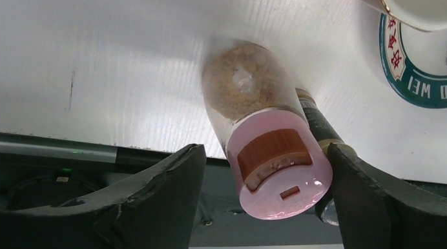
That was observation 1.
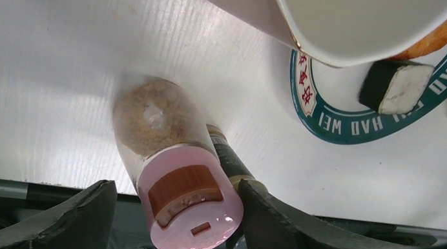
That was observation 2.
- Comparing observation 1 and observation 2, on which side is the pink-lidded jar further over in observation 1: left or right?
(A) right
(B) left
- A
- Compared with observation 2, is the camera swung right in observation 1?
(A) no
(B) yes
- A
